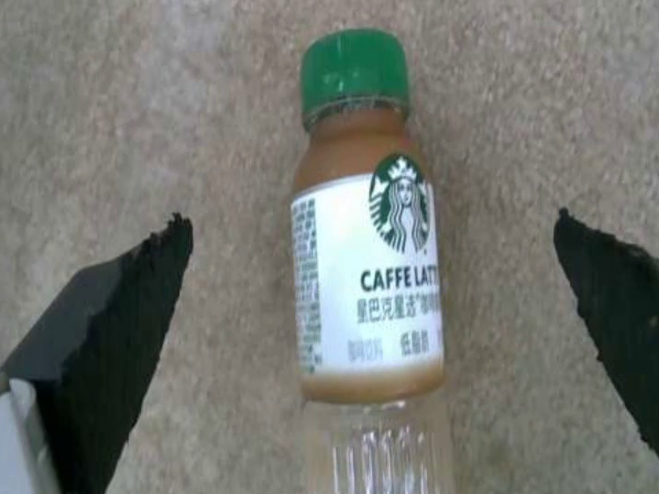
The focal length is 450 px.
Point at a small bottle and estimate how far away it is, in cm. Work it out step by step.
Pixel: (377, 439)
Endpoints: (295, 283), (438, 273)
Span in pixels = √((438 - 295)² + (283 - 273)²) = 143 px
Actual span ≈ 4.7 cm
Depth = focal length × actual span / span in pixels = 450 × 4.7 / 143 = 14.8 cm
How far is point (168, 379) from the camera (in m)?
0.23
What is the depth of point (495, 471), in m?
0.16
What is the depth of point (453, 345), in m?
0.17
